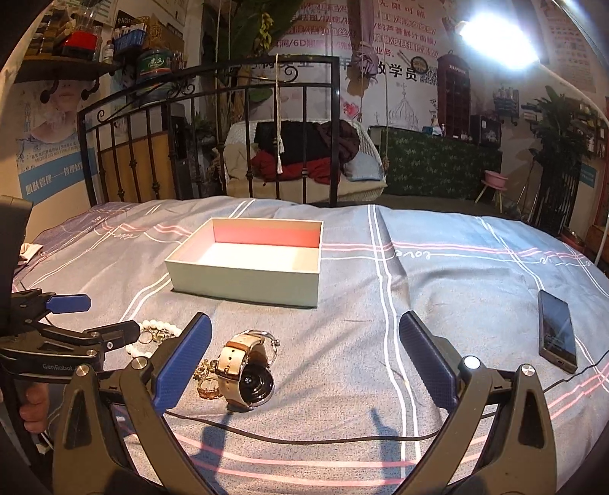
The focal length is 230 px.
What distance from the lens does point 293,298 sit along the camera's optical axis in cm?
26.3

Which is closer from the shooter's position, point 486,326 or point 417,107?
point 486,326

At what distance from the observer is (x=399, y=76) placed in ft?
6.791

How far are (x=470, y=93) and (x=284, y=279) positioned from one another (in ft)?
11.581

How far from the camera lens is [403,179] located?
2.259m

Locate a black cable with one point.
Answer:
[304, 442]

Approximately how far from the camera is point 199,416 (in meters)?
0.129

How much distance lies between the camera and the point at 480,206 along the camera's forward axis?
7.089 ft

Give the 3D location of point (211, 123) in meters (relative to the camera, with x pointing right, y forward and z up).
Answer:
(-0.901, 1.956, 1.210)

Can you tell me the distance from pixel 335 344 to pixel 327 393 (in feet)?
0.176

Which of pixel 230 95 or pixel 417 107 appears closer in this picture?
pixel 230 95

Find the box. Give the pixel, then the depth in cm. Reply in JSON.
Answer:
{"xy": [243, 284], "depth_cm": 26.1}

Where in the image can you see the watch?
(247, 371)

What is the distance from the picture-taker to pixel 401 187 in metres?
2.294

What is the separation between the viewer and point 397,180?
2.260 metres

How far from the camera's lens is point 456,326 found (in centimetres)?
21.2

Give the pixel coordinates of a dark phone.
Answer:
(557, 335)

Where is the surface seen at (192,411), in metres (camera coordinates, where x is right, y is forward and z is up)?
(-0.087, 0.134, -0.130)

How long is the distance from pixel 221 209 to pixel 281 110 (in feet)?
7.256

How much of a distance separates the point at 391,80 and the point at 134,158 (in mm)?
2708

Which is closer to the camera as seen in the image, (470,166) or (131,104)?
(131,104)
